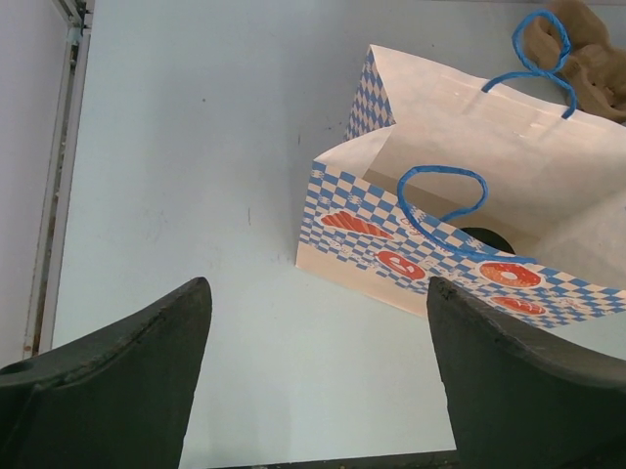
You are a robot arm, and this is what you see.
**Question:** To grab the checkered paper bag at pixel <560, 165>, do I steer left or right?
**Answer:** right

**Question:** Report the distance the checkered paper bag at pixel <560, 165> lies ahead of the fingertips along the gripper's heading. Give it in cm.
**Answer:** 23.7 cm

